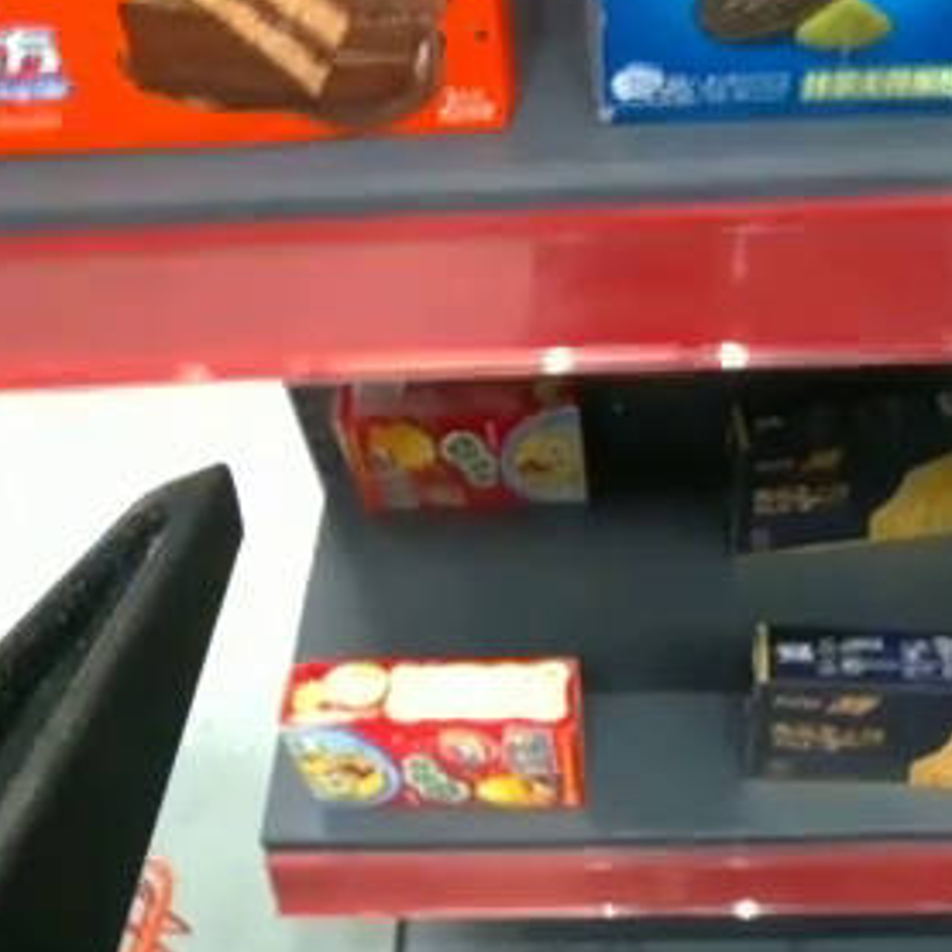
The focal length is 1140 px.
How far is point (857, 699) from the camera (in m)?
0.567
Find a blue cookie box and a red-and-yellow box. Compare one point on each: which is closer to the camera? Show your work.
Blue cookie box: at (671, 73), depth ≈ 27.1 cm
Red-and-yellow box: at (403, 733), depth ≈ 56.9 cm
Compare the depths: 27.1 < 56.9
Closer to the camera: blue cookie box
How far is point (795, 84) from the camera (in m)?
0.272
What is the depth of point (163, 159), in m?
0.284
